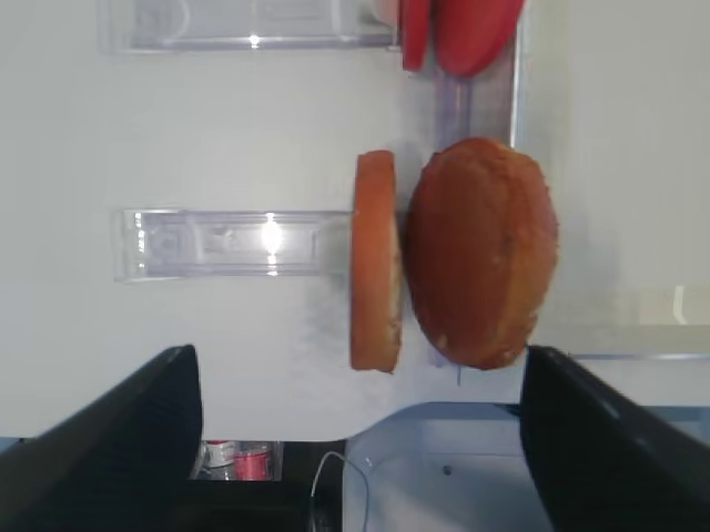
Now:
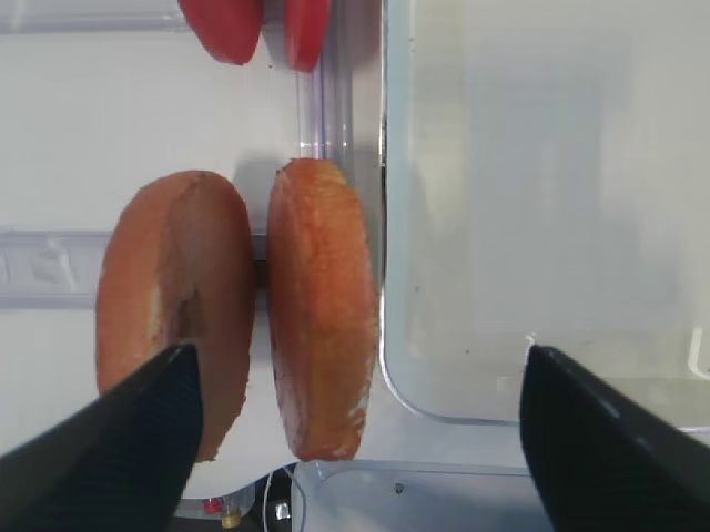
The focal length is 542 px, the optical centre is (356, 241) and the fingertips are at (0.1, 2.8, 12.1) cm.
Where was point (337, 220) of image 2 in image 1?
[525, 173]
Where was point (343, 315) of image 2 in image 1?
[537, 237]
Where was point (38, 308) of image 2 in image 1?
[204, 276]
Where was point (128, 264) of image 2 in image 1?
[374, 206]
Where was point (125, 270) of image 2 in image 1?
[373, 210]
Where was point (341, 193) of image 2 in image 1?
[522, 157]
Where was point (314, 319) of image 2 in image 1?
[516, 240]
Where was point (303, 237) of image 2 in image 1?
[498, 187]
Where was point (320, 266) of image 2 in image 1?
[518, 204]
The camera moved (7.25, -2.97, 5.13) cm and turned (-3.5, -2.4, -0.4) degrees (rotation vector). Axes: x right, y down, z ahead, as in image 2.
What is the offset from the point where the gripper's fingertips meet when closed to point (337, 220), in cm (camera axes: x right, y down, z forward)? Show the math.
Same point in image 1: (525, 173)
Lens distortion: small
With the camera's turn undone = (525, 173) rotated by (3.5, 2.4, 0.4) degrees = (553, 139)
Parallax in x = 553 − 337 = 216 px
Pixels from centre = 553 − 356 = 197 px
Depth = (focal length × move right − pixels from centre × move ahead) / parallax = (542 × 7.25 − 197 × 5.13) / 216 = (3929.5 − 1010.61) / 216 = 2918.89 / 216 = 13.5 cm
Right of the camera = (x − centre x) × depth / focal length = (337 − 356) × 13.5 / 542 = -0.5 cm
Down from the camera = (y − centre y) × depth / focal length = (220 − 241) × 13.5 / 542 = -0.5 cm
Offset = (right, down, depth) − fingertips = (-0.5, -0.5, 13.5) − (0.1, 2.8, 12.1) = (-0.6, -3.3, 1.4) cm
Between the fingers? no
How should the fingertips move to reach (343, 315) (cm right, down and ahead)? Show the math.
Same point in image 1: (537, 237)
Lens distortion: small
With the camera's turn undone = (537, 237) rotated by (3.5, 2.4, 0.4) degrees = (563, 205)
Parallax in x = 563 − 343 = 220 px
Pixels from centre = 563 − 356 = 207 px
Depth = (focal length × move right − pixels from centre × move ahead) / parallax = (542 × 7.25 − 207 × 5.13) / 220 = (3929.5 − 1061.91) / 220 = 2867.59 / 220 = 13.0 cm
Right of the camera = (x − centre x) × depth / focal length = (343 − 356) × 13.0 / 542 = -0.3 cm
Down from the camera = (y − centre y) × depth / focal length = (315 − 241) × 13.0 / 542 = 1.8 cm
Offset = (right, down, depth) − fingertips = (-0.3, 1.8, 13.0) − (0.1, 2.8, 12.1) = (-0.4, -1.0, 0.9) cm
Between the fingers? maybe
